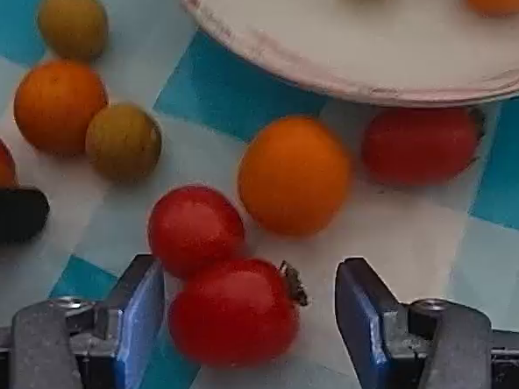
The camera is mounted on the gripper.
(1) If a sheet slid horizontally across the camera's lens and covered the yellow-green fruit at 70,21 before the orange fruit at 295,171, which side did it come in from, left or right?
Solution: left
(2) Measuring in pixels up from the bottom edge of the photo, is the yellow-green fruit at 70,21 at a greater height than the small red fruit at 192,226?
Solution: yes
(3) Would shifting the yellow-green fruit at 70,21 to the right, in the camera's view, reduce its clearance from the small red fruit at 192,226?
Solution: yes
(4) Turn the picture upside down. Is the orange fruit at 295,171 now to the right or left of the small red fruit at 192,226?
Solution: left
